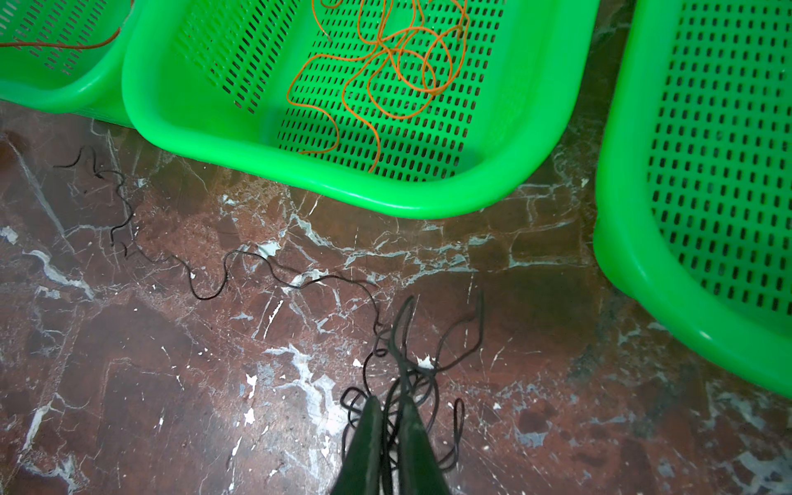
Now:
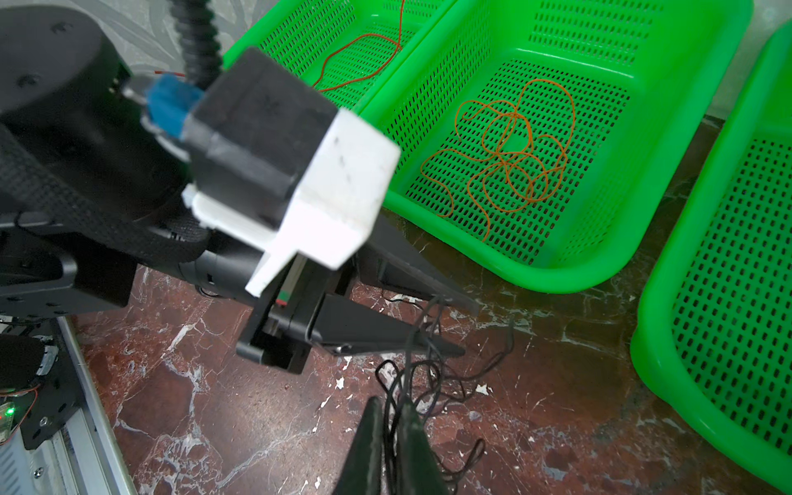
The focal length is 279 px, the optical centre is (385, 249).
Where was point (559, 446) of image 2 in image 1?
[532, 403]
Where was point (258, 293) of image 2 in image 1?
moved
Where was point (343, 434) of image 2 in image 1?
[267, 482]
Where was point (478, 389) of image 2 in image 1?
[420, 365]
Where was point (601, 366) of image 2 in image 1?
[563, 284]
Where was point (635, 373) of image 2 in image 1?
[605, 278]
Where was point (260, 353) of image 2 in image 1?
moved
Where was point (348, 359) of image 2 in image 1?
[252, 382]
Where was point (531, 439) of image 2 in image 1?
[496, 406]
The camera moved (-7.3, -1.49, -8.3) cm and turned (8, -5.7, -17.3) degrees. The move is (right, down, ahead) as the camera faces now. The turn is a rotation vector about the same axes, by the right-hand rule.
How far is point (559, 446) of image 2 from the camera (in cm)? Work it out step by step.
Same point in image 1: (532, 403)
Lens distortion: small, but non-square pixels can throw off triangulation
Estimated depth: about 23.7 cm
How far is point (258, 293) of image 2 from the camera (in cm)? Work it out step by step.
Same point in image 1: it moved, so can't triangulate
Estimated depth: about 13.3 cm
